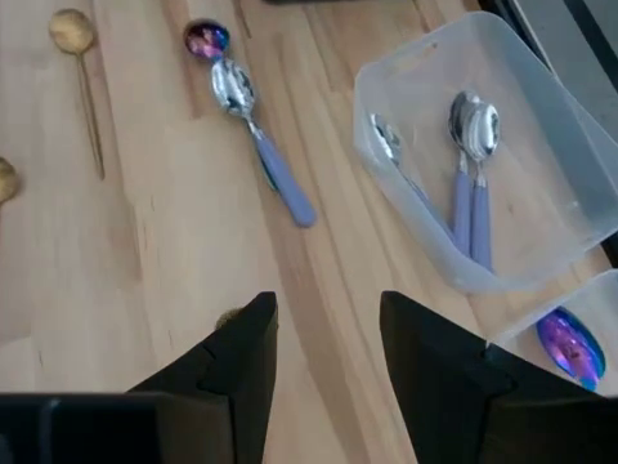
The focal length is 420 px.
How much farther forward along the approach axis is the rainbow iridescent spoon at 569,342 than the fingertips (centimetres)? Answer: Close to 17.2 centimetres.
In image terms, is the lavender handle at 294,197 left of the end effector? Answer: Yes
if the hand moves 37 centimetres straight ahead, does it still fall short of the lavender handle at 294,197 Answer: No
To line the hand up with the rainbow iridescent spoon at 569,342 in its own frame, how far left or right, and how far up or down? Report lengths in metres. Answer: Move 0.201 metres to the right and 0.134 metres down.
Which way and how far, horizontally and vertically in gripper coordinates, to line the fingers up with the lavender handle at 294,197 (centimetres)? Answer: The in-plane displacement from the gripper axis to the lavender handle at 294,197 amounts to 1.2 centimetres to the left and 4.1 centimetres down.
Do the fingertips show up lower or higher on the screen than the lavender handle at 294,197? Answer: The fingertips are lower in the picture.
